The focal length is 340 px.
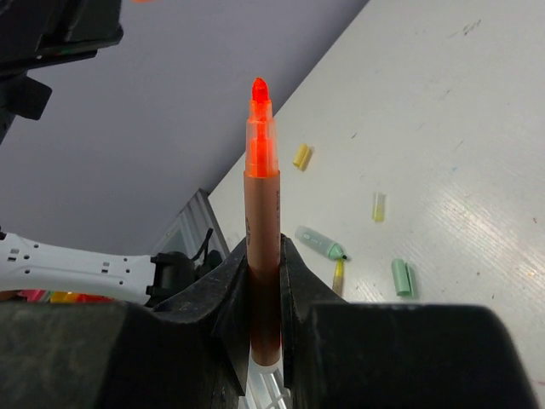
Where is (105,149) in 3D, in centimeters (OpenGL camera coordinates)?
(-34.5, 10.5, -65.8)

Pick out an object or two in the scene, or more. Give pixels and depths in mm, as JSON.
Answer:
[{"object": "orange-red pen", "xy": [262, 213], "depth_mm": 99}]

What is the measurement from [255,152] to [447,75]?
47.2 centimetres

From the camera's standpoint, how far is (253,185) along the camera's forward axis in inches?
3.77

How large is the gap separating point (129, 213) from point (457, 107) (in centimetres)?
68.1

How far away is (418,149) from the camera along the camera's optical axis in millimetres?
451

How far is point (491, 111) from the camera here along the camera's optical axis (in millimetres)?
402

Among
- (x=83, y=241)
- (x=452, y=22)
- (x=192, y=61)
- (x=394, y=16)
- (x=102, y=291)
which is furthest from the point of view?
(x=83, y=241)

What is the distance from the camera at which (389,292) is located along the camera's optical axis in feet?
1.327

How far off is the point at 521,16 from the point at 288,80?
422 mm

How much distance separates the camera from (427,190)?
0.420 metres

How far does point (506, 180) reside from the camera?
1.192ft

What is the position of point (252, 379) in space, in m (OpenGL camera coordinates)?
(-0.040, -0.262, -0.494)

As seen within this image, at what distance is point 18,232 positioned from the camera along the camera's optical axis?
68.7cm

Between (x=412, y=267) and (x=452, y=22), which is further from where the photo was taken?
(x=452, y=22)

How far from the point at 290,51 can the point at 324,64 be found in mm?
83

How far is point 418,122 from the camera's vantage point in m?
0.468

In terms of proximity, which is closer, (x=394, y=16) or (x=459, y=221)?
(x=459, y=221)
